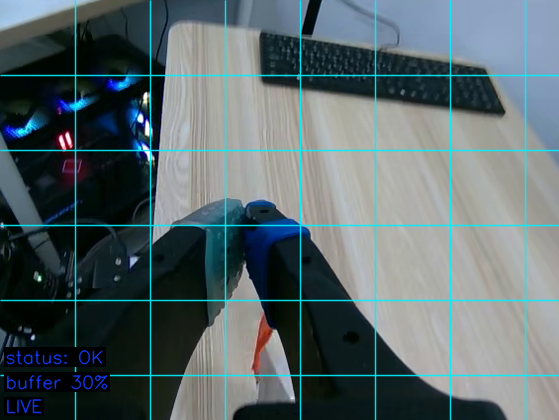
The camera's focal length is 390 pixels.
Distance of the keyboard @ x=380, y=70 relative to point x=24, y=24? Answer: Approximately 0.526 m.
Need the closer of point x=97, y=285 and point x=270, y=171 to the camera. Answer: Point x=97, y=285 is the nearer one.
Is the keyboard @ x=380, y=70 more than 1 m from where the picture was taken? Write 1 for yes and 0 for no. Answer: 0
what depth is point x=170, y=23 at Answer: Somewhere near 1.015 m.
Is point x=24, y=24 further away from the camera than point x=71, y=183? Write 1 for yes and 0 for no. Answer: 0
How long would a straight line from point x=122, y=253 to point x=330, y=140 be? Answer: Close to 0.297 m.
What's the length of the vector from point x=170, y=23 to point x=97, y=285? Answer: Estimated: 0.882 m.
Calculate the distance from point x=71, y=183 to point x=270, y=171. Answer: Around 0.709 m.
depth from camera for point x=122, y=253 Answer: Around 0.373 m.
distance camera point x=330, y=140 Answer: 0.519 m.
